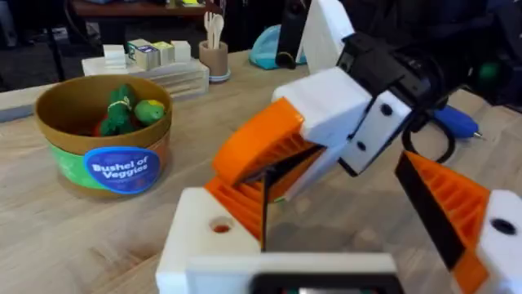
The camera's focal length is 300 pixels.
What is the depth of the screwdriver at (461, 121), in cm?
60.0
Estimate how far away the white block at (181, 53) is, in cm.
55.5
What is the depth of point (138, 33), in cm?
266.9
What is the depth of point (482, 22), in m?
0.218
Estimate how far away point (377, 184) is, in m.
0.447
